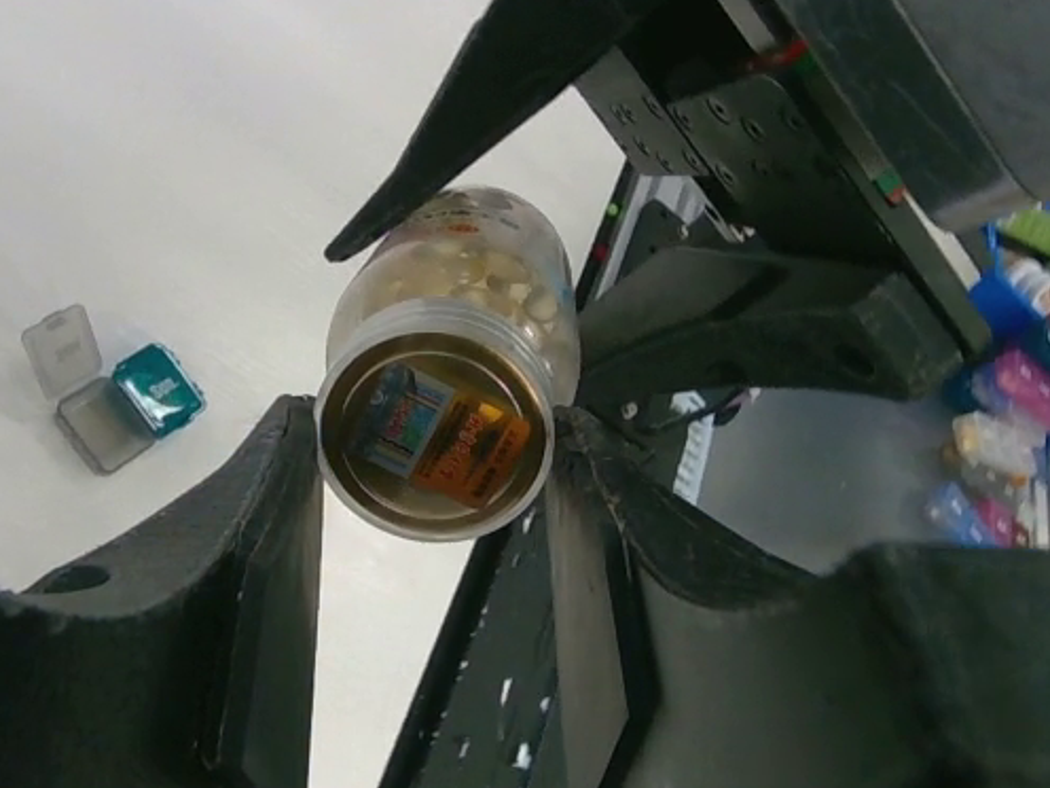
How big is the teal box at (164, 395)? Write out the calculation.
Actual size ≈ 4.1 cm
Endpoints: (131, 353), (187, 425)
Size in pixels = sqrt((187 - 131)^2 + (425 - 353)^2) = 91 px
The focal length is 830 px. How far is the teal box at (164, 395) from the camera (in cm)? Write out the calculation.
Depth = focal length * actual size / size in pixels = 830 * 4.1 / 91 = 37.4 cm
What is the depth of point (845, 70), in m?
0.09
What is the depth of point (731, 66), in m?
0.14
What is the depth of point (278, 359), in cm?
44.1
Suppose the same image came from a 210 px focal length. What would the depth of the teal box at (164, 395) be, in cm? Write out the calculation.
Depth = focal length * actual size / size in pixels = 210 * 4.1 / 91 = 9.5 cm
